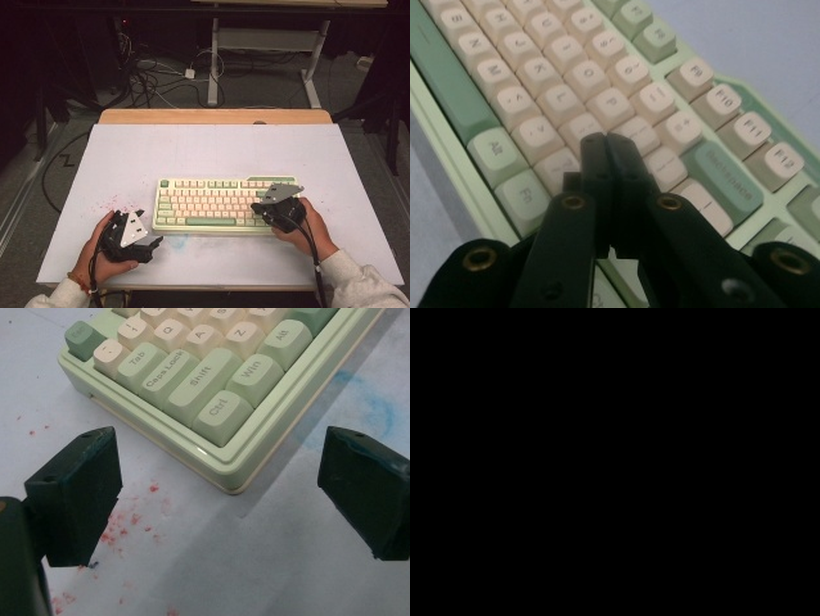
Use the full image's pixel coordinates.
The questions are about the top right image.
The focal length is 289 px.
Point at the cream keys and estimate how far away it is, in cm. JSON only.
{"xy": [586, 133], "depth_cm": 12.6}
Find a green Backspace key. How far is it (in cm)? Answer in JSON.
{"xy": [725, 180], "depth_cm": 12.2}
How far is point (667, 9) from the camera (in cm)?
22.4
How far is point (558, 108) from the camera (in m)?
0.129
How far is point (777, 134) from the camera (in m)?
0.141
